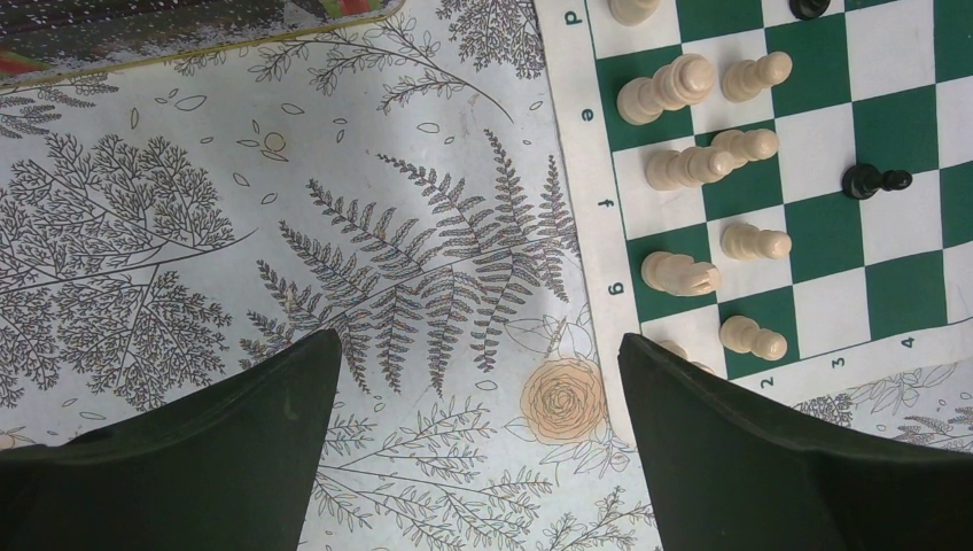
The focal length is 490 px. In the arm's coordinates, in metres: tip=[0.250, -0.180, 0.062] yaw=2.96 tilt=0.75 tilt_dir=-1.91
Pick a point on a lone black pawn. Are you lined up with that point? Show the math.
Lone black pawn: pixel (872, 180)
Going straight down, the gripper lands at: (463, 307)
Error right in the image ≈ 0.174 m
Error up in the image ≈ 0.053 m
Image right, in the arm's axes = (cos(yaw), sin(yaw)) = (cos(2.96), sin(2.96)) = (-0.984, 0.181)
Image up, in the arm's axes = (-sin(yaw), cos(yaw)) = (-0.181, -0.984)
Move = error right × image right + error up × image up = 0.174 × (-0.984, 0.181) + 0.053 × (-0.181, -0.984) = (-0.181, -0.021) m
New position = tip + move = (0.250, -0.180) + (-0.181, -0.021) = (0.069, -0.201) m
Distance to move = √((-0.181)² + (-0.021)²) = 0.182 m
Lined up (within 0.02 m)? 0.182 ≥ 0.02, so no
